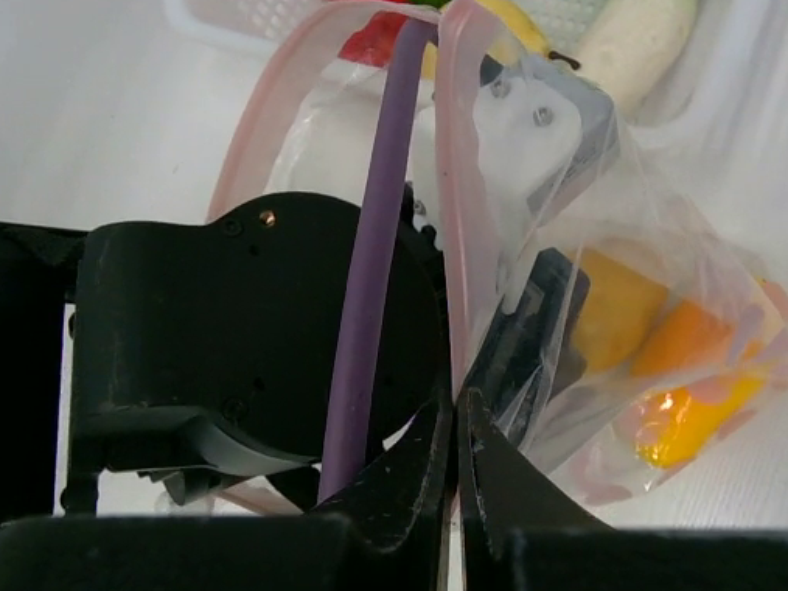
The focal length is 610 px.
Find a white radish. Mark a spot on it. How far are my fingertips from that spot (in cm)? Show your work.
Where the fingertips would meet: pixel (455, 400), depth: about 14.9 cm
White radish: pixel (642, 28), depth: about 36.5 cm
Ahead = object depth - fingertip depth = 36.5 - 14.9 = 21.6 cm
Right of the fingertips: about 10.7 cm
Down from the fingertips: about -19.5 cm
Straight-line distance = sqrt(ahead^2 + right^2 + down^2) = sqrt(21.6^2 + 10.7^2 + (-19.5)^2) = 31.0 cm
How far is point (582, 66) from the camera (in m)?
0.367
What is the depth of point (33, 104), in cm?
52.2
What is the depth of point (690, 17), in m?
0.374
